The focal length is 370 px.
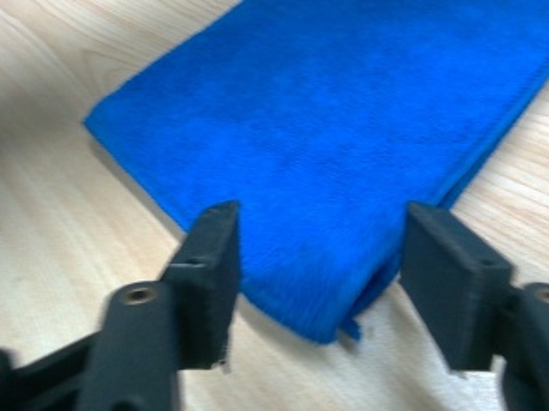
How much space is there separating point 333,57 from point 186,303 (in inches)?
5.71

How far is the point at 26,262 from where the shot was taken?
0.510 feet

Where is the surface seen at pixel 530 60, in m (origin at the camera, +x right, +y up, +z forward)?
(0.111, 0.063, 0.155)

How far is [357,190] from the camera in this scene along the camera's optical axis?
0.126m

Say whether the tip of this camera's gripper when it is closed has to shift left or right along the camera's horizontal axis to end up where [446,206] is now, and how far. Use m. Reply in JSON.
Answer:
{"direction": "right", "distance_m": 0.046}

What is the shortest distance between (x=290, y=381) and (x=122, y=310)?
0.238 ft

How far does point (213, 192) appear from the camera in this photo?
142 mm

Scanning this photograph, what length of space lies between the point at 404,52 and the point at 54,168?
172 mm

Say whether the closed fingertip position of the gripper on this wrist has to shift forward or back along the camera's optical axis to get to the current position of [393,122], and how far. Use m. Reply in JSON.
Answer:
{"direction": "forward", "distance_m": 0.039}

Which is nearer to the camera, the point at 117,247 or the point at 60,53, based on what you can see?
the point at 117,247

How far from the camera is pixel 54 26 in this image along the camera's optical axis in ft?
0.786

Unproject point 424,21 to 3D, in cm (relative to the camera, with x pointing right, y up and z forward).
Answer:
(7.3, 9.0, 17.7)

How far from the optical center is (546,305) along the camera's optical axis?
59 mm

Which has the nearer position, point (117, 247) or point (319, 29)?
point (117, 247)

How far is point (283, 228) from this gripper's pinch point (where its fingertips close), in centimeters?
1.3

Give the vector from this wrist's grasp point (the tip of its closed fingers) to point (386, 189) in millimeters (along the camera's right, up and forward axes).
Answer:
(25, 12, 12)

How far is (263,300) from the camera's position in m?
0.106

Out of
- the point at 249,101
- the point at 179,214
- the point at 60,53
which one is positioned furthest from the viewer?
the point at 60,53

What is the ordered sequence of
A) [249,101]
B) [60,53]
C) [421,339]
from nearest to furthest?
[421,339], [249,101], [60,53]

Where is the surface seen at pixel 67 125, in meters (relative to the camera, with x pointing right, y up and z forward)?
(-0.104, 0.040, 0.191)

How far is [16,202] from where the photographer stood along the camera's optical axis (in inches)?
6.78

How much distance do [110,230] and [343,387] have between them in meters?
0.108

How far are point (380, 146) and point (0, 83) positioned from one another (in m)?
0.217

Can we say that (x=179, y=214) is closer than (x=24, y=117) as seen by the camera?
Yes

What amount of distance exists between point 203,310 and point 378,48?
15.3cm

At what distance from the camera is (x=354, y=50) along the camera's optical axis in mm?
175

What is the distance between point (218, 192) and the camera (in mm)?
141
